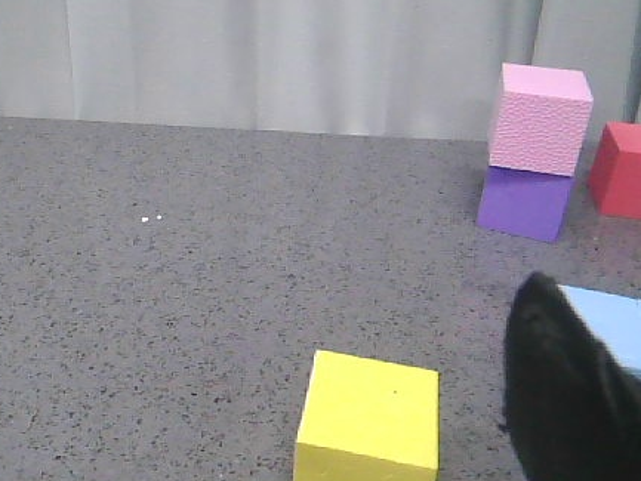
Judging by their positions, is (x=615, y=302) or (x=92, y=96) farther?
(x=92, y=96)

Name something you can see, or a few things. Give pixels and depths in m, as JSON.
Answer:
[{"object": "purple foam cube", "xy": [524, 203], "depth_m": 0.573}, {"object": "grey speckled stone counter", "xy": [159, 267], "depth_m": 0.519}, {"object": "yellow foam cube", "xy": [366, 471], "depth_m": 0.319}, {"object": "pale pleated curtain", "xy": [233, 0], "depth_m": 0.663}, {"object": "light sky-blue foam cube", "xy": [622, 333], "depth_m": 0.402}, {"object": "pink pebbled foam cube", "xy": [542, 117], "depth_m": 0.529}]

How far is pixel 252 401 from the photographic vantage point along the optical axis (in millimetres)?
417

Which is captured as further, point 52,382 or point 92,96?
point 92,96

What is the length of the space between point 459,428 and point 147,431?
171 millimetres

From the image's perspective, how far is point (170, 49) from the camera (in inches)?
26.94

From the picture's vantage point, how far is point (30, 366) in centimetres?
42.5

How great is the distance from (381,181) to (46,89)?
0.34 meters

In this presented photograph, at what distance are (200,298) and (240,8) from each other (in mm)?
311

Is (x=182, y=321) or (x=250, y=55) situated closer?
(x=182, y=321)

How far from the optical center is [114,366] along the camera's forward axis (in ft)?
1.41

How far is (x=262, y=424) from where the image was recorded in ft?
1.33

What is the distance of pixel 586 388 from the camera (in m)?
0.09

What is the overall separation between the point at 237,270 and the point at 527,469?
43.5 centimetres

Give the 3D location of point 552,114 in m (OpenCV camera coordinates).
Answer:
(0.164, -0.090, 0.527)

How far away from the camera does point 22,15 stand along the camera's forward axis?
66.3 cm

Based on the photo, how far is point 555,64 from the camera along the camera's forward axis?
2.252 ft

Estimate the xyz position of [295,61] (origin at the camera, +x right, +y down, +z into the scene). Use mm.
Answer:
(-24, -173, 696)
